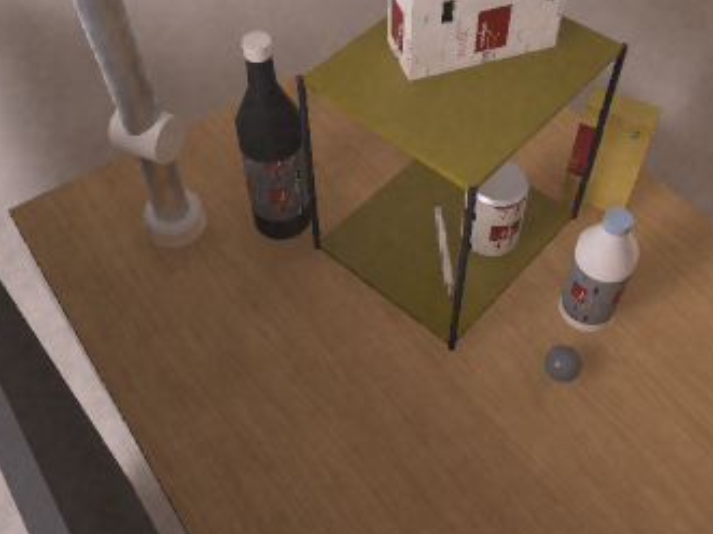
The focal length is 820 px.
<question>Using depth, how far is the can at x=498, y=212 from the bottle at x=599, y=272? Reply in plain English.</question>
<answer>Roughly 140 mm in a straight line.</answer>
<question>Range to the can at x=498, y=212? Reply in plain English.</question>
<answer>It's about 961 mm away.</answer>
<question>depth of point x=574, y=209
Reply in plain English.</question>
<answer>The depth is 1068 mm.</answer>
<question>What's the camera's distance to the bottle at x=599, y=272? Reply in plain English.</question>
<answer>Roughly 888 mm from the viewpoint.</answer>
